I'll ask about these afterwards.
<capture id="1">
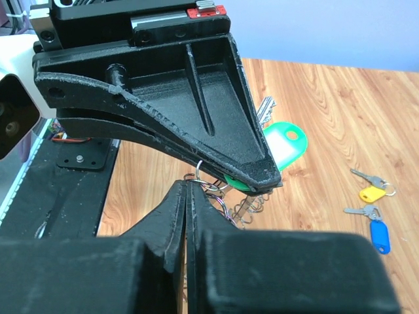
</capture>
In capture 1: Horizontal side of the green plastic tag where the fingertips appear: left
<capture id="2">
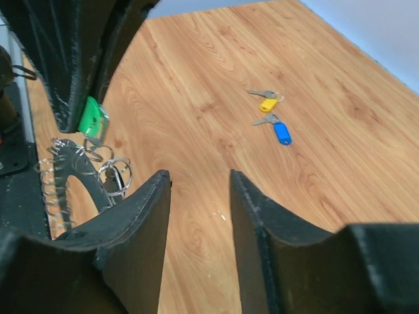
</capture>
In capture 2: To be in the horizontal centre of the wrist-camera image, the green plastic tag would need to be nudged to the right.
